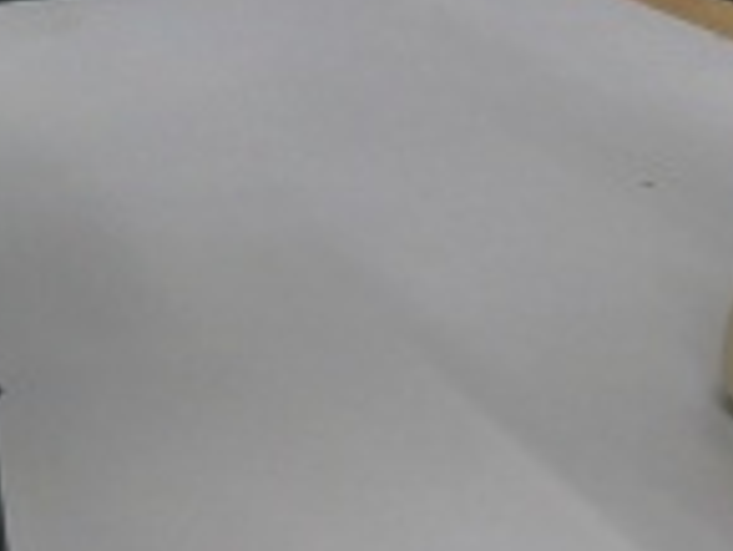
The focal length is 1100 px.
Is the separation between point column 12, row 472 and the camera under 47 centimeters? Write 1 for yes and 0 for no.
1

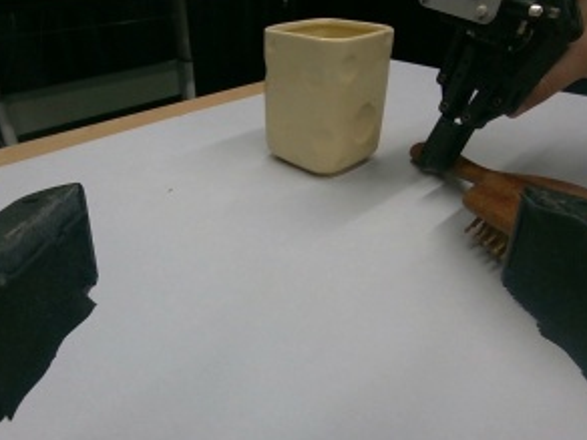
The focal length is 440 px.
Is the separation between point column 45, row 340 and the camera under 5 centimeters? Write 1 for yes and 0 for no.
0

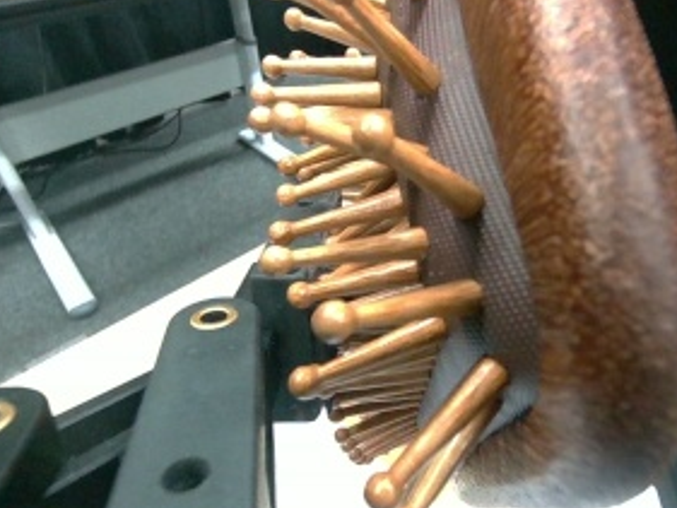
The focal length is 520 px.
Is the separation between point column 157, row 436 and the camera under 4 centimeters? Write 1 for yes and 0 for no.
0

